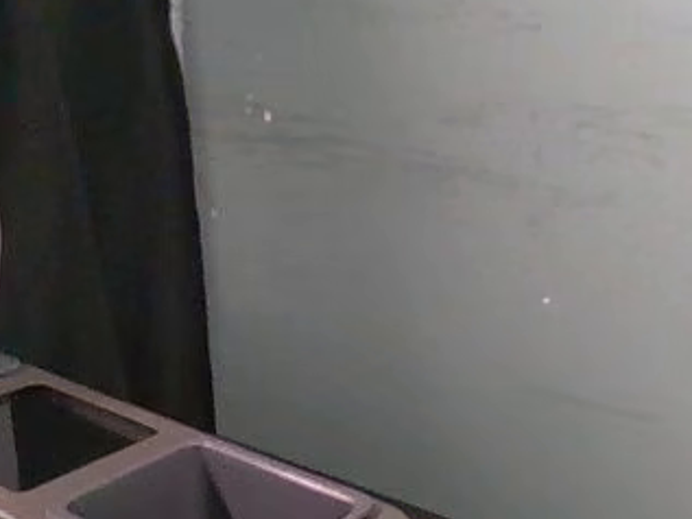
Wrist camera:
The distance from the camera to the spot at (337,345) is 90.7 cm.
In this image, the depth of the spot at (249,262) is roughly 95.5 cm.
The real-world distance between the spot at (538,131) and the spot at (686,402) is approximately 25.8 cm.
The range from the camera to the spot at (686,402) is 68.7 cm.
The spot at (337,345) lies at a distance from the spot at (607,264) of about 31.7 cm.
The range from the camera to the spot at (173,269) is 96.7 cm.
